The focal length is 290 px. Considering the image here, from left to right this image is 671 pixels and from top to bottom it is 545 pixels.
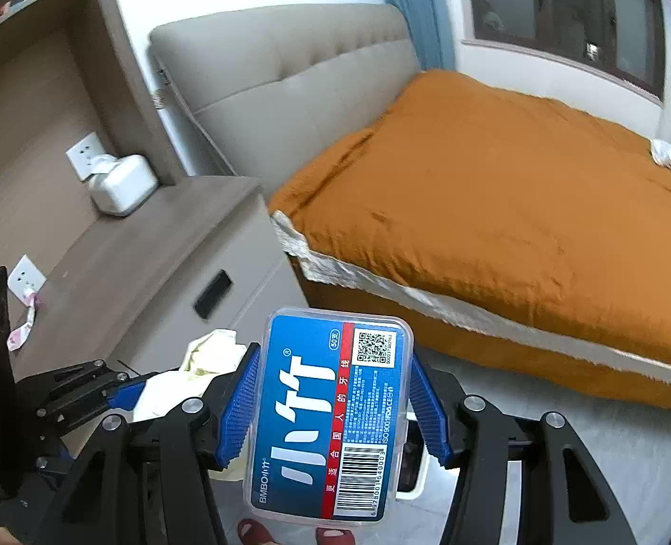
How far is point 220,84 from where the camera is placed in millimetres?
550

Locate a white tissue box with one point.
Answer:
[121, 185]

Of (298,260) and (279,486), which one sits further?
(298,260)

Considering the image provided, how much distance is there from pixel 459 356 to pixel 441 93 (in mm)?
1258

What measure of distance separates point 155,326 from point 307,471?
316mm

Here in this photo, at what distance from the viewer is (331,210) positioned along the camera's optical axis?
0.77m

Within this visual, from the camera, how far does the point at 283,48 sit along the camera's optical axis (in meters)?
0.66

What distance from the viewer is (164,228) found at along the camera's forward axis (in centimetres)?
38.2

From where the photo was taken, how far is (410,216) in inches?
27.63

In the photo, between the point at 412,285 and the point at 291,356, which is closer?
the point at 291,356

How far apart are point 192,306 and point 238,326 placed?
0.376ft

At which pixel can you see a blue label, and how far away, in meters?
(334, 416), 0.089 meters

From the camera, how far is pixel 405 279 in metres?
0.68

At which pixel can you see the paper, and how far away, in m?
(206, 354), 0.140 m

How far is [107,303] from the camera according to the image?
11.76 inches

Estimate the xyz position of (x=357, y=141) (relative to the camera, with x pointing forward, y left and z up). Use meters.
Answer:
(0.934, -0.077, 0.453)

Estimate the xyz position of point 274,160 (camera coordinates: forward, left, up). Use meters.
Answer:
(0.720, 0.161, 0.299)

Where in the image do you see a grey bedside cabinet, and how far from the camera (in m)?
(159, 269), 0.318 m

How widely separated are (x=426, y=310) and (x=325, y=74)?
825 millimetres

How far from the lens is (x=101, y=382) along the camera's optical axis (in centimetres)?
12.4

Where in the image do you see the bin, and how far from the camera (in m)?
[417, 479], 0.497 m

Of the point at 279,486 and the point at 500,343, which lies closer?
the point at 279,486

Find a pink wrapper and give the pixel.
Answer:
(21, 331)
